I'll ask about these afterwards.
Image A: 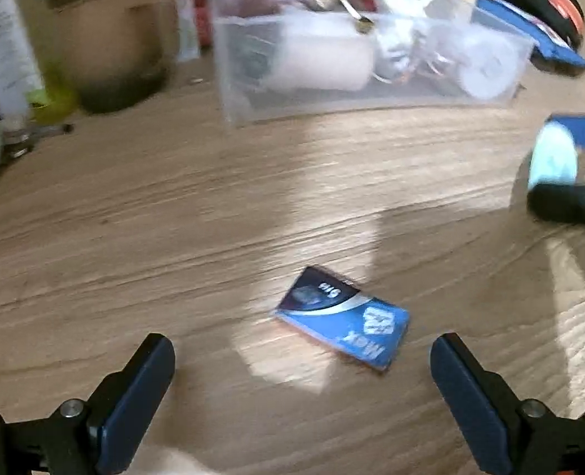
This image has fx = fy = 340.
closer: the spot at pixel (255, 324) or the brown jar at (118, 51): the spot at pixel (255, 324)
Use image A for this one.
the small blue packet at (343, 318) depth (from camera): 12.5cm
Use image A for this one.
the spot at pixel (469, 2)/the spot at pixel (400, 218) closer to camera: the spot at pixel (400, 218)
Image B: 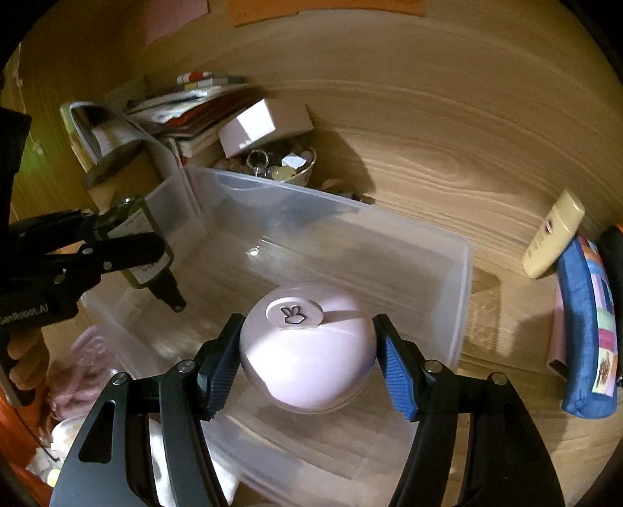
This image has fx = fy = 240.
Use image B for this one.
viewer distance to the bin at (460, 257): 12.6cm
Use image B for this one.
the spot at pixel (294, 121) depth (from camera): 20.6cm
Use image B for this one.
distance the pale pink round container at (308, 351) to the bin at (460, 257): 10.8cm
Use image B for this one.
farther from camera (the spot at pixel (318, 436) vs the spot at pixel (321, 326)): the spot at pixel (318, 436)
